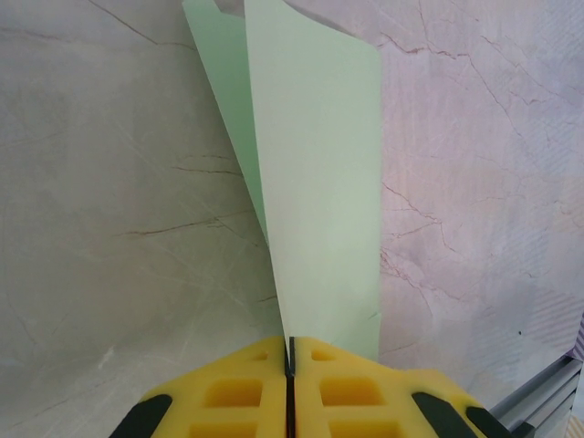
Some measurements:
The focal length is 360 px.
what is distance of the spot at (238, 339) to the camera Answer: roughly 125 mm
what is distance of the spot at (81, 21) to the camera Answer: roughly 80 mm
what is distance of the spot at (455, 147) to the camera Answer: roughly 189 mm
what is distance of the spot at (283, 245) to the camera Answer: roughly 127 mm
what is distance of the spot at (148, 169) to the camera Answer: roughly 95 mm
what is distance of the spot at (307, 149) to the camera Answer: roughly 126 mm
